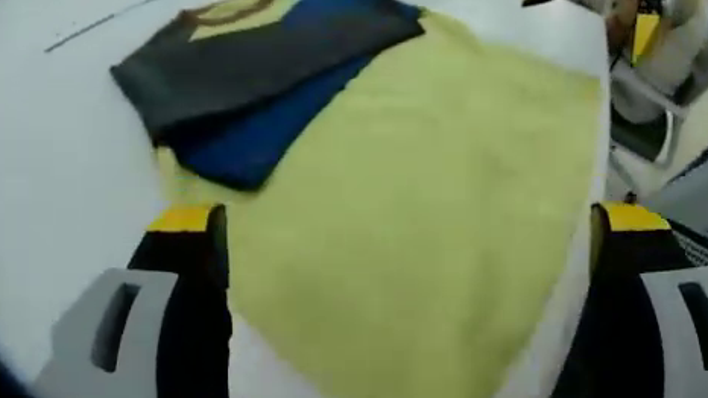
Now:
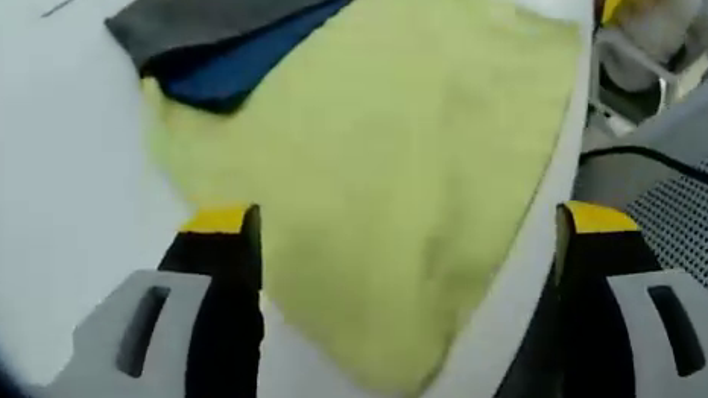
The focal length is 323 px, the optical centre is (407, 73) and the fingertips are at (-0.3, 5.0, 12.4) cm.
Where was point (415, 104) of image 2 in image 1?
[444, 179]
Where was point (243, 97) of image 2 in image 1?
[266, 173]
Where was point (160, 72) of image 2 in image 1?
[175, 141]
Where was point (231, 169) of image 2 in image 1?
[257, 253]
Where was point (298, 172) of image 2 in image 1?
[329, 257]
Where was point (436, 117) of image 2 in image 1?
[466, 193]
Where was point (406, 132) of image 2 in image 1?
[437, 211]
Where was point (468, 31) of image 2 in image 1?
[492, 91]
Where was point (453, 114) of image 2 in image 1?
[481, 187]
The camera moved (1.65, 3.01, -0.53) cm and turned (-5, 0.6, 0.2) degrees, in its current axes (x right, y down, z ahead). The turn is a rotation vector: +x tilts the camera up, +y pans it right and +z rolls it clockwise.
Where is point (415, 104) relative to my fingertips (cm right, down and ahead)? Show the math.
In image 1: (444, 179)
Lens distortion: too large to triangulate
Estimated depth ≈ 20.9 cm
Right of the camera = (x − centre x) × depth / focal length = (415 − 407) × 20.9 / 323 = 0.5 cm
Down from the camera = (y − centre y) × depth / focal length = (104 − 73) × 20.9 / 323 = 2.0 cm
Offset = (right, down, depth) − fingertips = (0.5, 2.0, 20.9) − (-0.3, 5.0, 12.4) = (0.8, -3.0, 8.5) cm
Between the fingers? no
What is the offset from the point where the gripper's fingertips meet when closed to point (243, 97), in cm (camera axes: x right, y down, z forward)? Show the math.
In image 1: (266, 173)
Lens distortion: too large to triangulate
Estimated depth ≈ 18.6 cm
Right of the camera ≈ -10.3 cm
Down from the camera ≈ 1.6 cm
Offset = (right, down, depth) − fingertips = (-10.3, 1.6, 18.6) − (-0.3, 5.0, 12.4) = (-10.0, -3.4, 6.2) cm
Between the fingers? no
